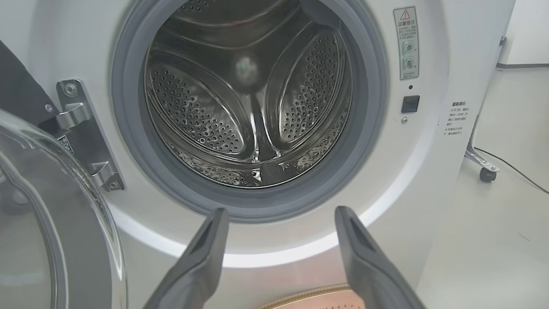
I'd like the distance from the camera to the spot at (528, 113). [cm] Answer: 151.8 centimetres.
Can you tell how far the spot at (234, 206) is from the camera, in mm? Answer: 374 millimetres.
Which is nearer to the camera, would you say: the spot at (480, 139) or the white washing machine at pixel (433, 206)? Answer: The white washing machine at pixel (433, 206).
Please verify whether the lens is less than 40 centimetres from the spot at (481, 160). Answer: No.
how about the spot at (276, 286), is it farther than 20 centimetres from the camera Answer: Yes.
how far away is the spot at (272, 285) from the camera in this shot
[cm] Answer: 42.3 centimetres.
